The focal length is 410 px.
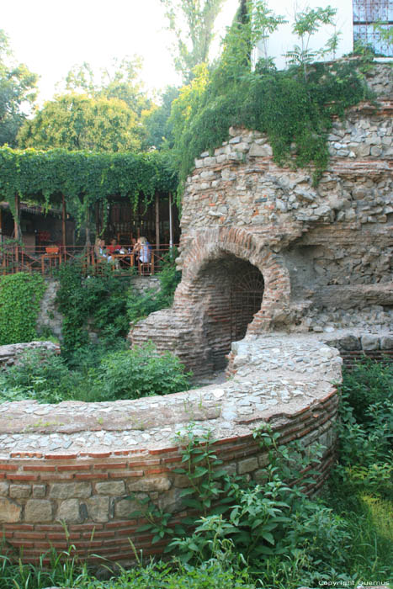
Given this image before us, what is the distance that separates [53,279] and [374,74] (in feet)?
28.6

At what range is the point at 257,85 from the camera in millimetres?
7336

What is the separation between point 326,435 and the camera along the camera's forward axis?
368 centimetres

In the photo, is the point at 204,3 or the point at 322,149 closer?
the point at 322,149

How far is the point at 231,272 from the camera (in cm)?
881

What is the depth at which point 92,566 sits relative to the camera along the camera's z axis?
99.8 inches

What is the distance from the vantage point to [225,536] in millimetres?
2621

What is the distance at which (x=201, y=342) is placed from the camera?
8359 mm

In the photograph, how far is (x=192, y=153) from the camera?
817 cm

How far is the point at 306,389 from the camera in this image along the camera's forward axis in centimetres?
385

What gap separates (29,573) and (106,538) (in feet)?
1.49

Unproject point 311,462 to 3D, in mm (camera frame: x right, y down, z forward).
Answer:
(953, 1387, 3393)

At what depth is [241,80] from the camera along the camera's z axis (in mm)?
7586

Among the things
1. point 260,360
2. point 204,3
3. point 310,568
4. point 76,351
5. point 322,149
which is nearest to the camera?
point 310,568

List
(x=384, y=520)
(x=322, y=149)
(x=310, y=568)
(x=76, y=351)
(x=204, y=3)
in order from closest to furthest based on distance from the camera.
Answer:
(x=310, y=568), (x=384, y=520), (x=322, y=149), (x=76, y=351), (x=204, y=3)

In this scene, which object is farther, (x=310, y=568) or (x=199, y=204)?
(x=199, y=204)

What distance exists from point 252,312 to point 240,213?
2.56m

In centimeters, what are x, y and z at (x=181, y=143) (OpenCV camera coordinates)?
(-32, -317, 861)

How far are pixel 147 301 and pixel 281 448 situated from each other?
7273 mm

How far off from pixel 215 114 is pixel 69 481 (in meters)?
6.96

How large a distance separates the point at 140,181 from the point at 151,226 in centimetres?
270

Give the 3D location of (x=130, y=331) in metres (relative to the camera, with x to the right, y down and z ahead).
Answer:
(-1.41, 0.79, 8.84)

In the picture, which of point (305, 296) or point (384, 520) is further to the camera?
point (305, 296)
